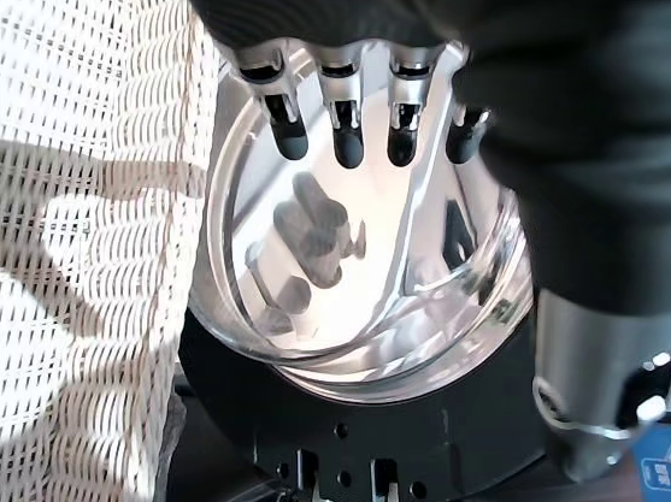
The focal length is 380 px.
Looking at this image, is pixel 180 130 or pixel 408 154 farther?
pixel 180 130

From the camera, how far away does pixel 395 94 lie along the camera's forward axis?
0.144m

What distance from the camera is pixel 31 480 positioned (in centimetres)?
20.7

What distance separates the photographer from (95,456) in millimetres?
207

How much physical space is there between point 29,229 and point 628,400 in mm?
263

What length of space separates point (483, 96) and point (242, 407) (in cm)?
29.9

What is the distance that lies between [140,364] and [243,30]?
0.187 meters

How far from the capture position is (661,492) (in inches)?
7.40

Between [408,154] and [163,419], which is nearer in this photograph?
[408,154]

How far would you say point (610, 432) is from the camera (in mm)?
71

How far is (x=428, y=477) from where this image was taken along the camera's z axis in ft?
0.731

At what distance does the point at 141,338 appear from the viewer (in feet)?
0.691

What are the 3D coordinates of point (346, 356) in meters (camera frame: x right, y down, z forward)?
(0.007, 0.069, 0.243)

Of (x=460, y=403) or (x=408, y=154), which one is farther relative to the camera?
(x=460, y=403)

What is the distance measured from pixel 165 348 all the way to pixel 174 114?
5.23 inches

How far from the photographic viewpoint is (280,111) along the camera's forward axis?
142 mm

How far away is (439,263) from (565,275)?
0.166 meters

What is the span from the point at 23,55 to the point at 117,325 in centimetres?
15.2

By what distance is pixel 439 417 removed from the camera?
8.89 inches

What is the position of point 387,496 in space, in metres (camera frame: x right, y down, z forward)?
(0.034, 0.161, 0.239)

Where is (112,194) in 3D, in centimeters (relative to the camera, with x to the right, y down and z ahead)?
(-13.1, -3.3, 23.2)
